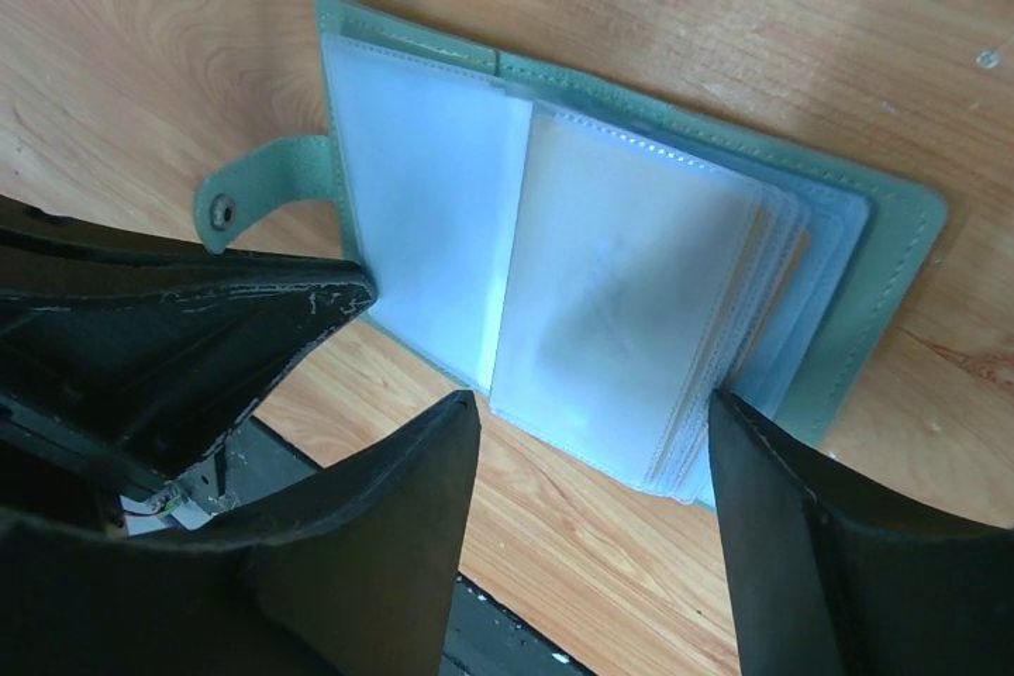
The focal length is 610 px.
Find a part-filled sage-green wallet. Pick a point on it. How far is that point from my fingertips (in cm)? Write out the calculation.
Where the fingertips would meet: at (566, 408), depth ≈ 14.9 cm
Part-filled sage-green wallet: at (537, 190), depth ≈ 14.3 cm
Forward = object depth - fingertip depth = 14.3 - 14.9 = -0.6 cm
Right of the fingertips ≈ -0.7 cm
Down from the fingertips ≈ -5.2 cm
Total distance = √(forward² + right² + down²) = √((-0.6)² + (-0.7)² + (-5.2)²) = 5.3 cm
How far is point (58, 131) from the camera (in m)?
0.264
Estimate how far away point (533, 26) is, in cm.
13.9
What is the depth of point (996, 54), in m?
0.102
